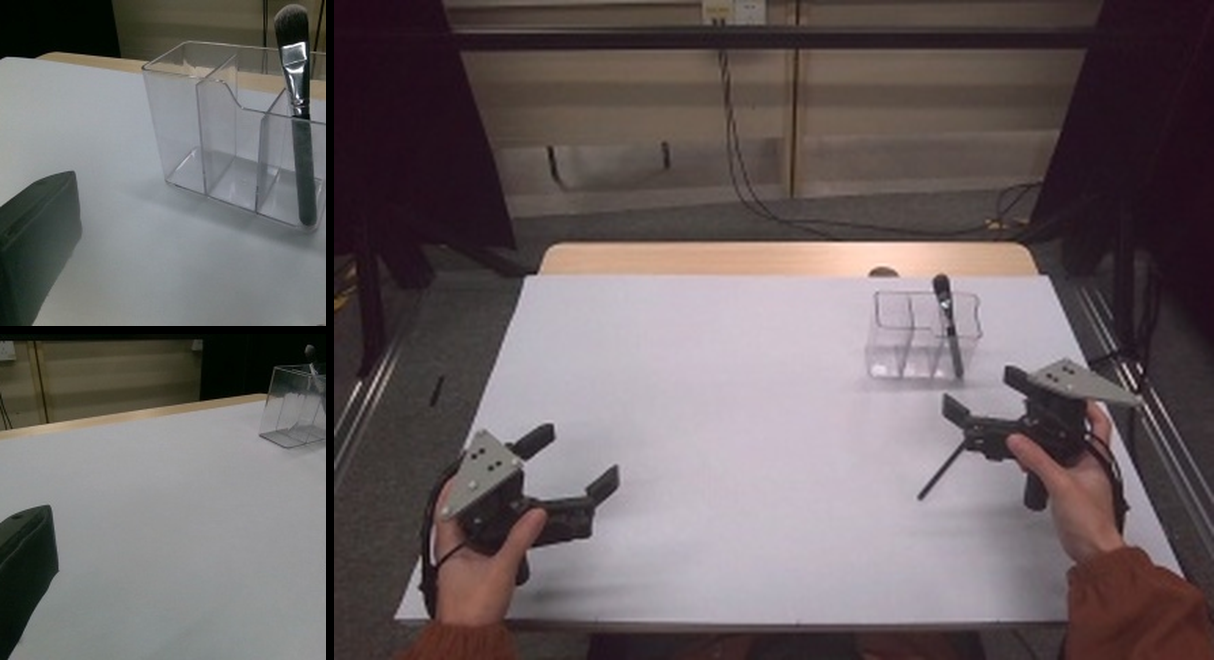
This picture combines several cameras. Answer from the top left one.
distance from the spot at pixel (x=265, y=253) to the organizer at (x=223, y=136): 0.08 m
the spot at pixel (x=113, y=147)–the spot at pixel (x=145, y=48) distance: 1.52 m
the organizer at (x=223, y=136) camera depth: 0.18 m
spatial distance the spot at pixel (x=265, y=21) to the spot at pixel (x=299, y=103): 1.32 m
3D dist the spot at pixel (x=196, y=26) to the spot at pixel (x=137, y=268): 1.49 m
